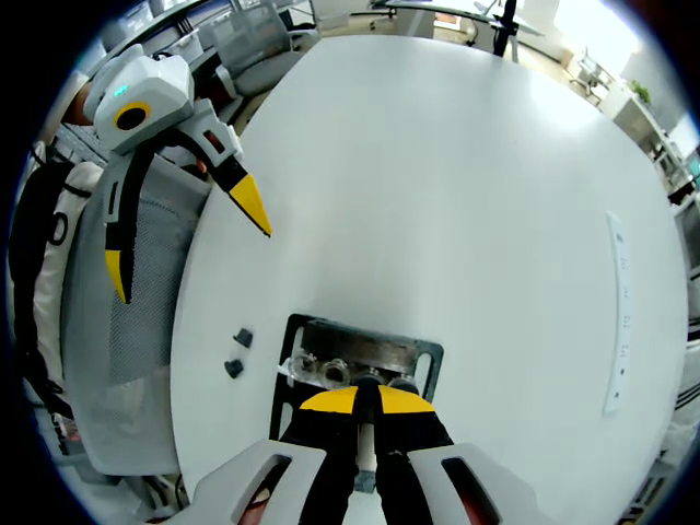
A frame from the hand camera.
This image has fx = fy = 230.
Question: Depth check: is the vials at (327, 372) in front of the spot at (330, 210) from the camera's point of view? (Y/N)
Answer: Y

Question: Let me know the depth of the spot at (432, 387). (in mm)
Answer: 178 mm

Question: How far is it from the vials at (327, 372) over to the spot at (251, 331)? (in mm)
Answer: 106 mm

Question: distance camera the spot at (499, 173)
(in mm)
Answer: 218 mm

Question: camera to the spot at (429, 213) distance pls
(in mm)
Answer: 214 mm

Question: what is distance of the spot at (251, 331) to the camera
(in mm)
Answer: 205 mm

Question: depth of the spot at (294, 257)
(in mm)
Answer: 216 mm

